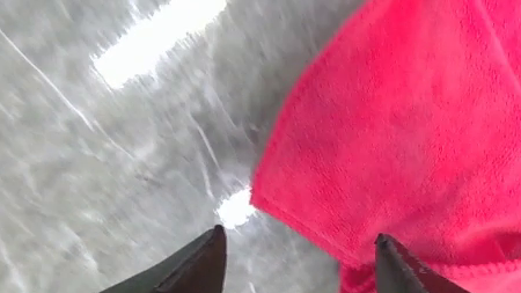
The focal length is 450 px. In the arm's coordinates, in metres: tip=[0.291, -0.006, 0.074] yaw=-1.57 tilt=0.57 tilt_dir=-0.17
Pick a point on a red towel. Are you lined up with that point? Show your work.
Red towel: pixel (516, 64)
Where the gripper would land: (291, 185)
Gap right in the picture ≈ 0.095 m
Gap up in the picture ≈ 0.055 m
Picture right, in the arm's axes = (cos(yaw), sin(yaw)) = (cos(-1.57), sin(-1.57)) = (0.001, -1.000)
Picture up, in the arm's axes = (-sin(yaw), cos(yaw)) = (1.000, 0.001)
Move = gap right × picture right + gap up × picture up = 0.095 × (0.001, -1.000) + 0.055 × (1.000, 0.001) = (0.055, -0.095) m
New position = tip + move = (0.291, -0.006) + (0.055, -0.095) = (0.346, -0.101) m
Distance to move = √(0.055² + (-0.095)²) = 0.110 m
Lined up (within 0.02 m)? 0.110 ≥ 0.02, so no
